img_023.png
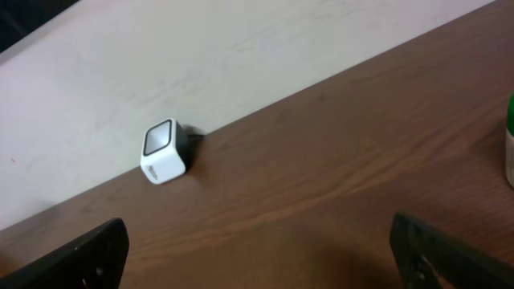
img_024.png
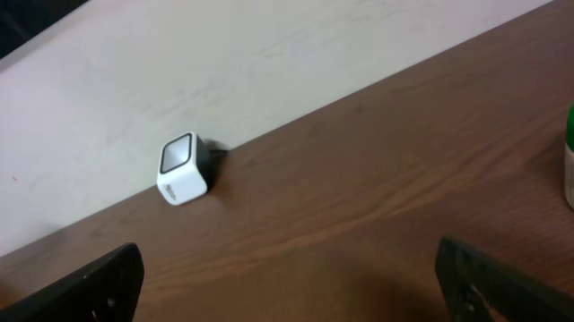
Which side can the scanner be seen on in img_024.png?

Left

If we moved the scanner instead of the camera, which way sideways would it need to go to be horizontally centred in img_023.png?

Right

